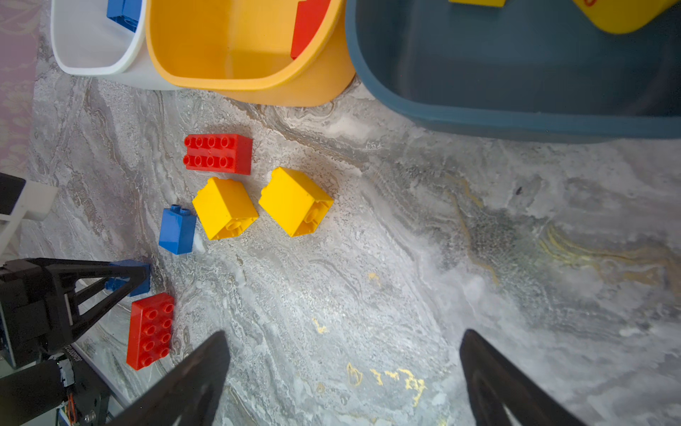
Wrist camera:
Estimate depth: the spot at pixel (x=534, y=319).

roughly 5.5in

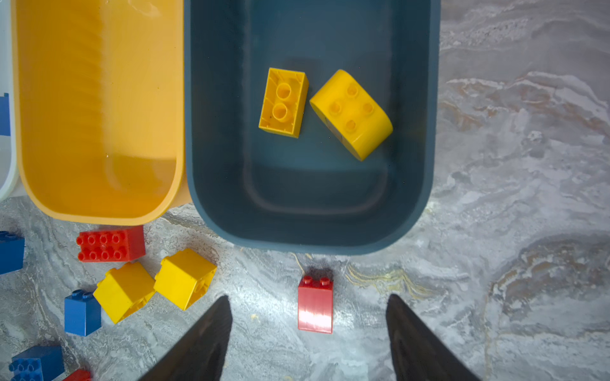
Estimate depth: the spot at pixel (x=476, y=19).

roughly 6.9in

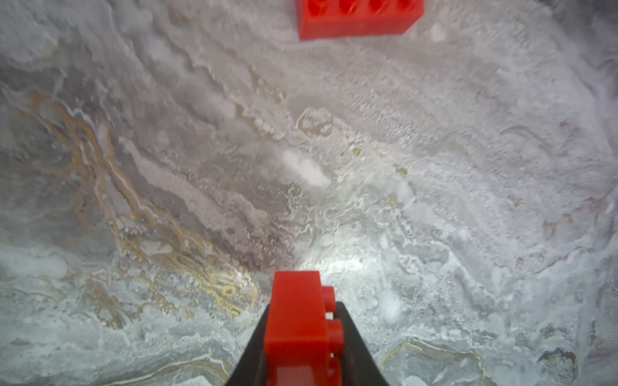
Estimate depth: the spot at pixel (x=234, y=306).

roughly 5.3in

